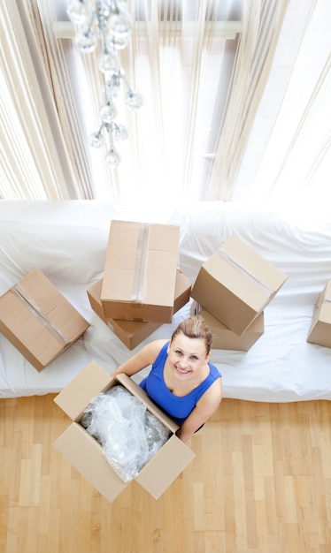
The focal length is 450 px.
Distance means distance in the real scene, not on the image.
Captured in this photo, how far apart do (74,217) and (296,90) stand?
109 cm

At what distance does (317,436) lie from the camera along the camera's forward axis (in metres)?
2.22

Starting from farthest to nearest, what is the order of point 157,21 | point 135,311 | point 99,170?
1. point 99,170
2. point 135,311
3. point 157,21

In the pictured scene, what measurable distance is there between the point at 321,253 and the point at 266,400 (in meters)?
0.75

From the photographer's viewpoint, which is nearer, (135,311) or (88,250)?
(135,311)

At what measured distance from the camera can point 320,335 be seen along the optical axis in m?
2.05

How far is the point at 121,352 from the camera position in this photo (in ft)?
6.84

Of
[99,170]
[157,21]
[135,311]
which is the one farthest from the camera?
[99,170]

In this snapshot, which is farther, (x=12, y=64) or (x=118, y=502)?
(x=118, y=502)

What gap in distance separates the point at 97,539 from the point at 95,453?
969mm

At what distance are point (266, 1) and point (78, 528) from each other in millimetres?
2215

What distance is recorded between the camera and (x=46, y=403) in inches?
87.6

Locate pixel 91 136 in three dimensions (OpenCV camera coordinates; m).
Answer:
(-0.19, -0.35, 1.14)

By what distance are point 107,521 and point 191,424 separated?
2.92 ft

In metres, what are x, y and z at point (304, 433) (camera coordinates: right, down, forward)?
(0.69, 0.77, 2.23)

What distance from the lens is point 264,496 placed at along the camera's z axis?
215cm

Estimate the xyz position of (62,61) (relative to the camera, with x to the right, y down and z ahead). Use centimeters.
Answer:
(-34, -71, 149)

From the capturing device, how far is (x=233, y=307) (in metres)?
1.80

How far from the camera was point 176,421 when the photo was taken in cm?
166

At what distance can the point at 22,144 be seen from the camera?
6.04ft

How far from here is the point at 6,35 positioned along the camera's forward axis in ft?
4.52

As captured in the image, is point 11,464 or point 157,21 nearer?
point 157,21

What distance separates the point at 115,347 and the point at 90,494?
0.70m
